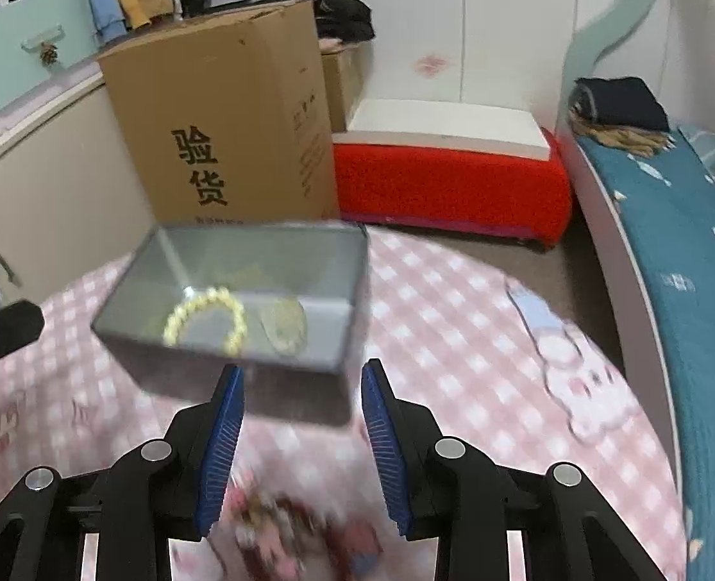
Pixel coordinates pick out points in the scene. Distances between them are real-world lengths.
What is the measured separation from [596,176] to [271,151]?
89.1cm

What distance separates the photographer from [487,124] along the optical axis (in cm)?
118.7

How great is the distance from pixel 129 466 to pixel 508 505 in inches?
2.99

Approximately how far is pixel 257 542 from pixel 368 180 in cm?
116.7

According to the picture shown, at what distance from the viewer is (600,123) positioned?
98.7 cm

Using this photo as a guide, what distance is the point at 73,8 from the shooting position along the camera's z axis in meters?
0.62

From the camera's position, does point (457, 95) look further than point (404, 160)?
Yes

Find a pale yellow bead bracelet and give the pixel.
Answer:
[206,319]

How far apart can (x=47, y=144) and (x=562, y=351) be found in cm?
95.1

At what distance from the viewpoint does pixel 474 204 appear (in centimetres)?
122.4

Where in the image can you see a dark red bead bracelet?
(299, 567)

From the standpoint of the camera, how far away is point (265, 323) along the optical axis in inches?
10.22

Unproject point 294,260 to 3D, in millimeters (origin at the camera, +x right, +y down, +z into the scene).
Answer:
(-40, -19, 251)

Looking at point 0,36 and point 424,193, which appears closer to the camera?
point 0,36

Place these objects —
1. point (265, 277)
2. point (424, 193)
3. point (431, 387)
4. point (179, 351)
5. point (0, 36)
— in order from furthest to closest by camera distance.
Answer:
point (424, 193) > point (0, 36) > point (265, 277) > point (431, 387) > point (179, 351)

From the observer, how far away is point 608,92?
3.159 ft

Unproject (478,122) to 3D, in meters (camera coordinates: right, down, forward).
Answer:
(0.420, -0.551, 1.200)

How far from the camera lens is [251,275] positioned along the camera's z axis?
267 millimetres

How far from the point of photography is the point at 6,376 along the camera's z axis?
0.23 m

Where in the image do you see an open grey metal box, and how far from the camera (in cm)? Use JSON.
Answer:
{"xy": [235, 303], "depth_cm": 27.1}

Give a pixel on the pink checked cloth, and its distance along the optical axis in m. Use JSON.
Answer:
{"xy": [440, 342], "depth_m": 0.251}
